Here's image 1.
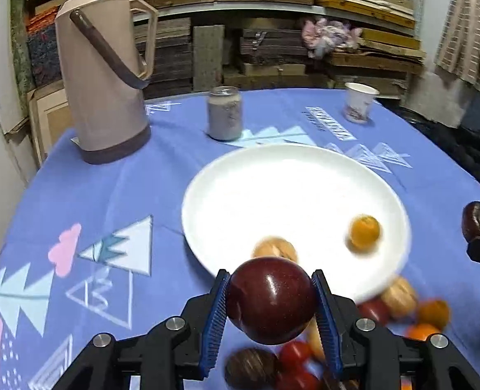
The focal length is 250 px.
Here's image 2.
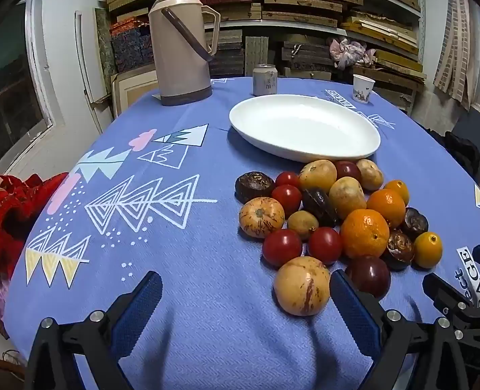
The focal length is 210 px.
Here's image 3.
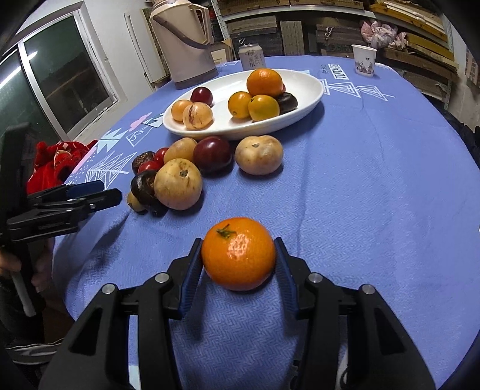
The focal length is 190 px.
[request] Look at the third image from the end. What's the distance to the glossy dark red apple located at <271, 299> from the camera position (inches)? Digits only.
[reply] 3.5
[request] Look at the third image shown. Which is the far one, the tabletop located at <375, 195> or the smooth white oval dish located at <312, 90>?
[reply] smooth white oval dish
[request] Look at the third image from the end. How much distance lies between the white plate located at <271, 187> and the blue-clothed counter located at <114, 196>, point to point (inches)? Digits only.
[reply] 9.3
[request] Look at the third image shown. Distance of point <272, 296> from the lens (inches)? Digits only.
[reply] 4.1
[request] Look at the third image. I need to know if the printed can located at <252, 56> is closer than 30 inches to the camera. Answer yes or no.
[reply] Yes
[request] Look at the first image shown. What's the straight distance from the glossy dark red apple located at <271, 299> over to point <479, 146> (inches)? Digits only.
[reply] 49.8
